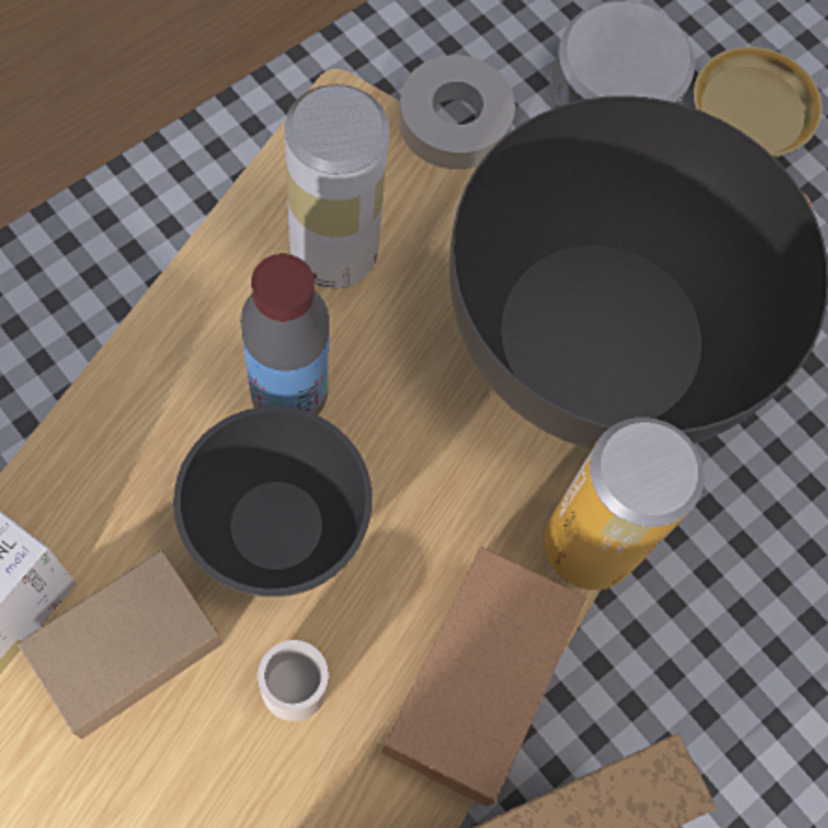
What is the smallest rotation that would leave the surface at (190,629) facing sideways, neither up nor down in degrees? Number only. 90
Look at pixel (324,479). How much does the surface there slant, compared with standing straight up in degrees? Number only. 32
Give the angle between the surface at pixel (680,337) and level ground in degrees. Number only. 0
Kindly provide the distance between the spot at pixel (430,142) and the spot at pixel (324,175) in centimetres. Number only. 15.6
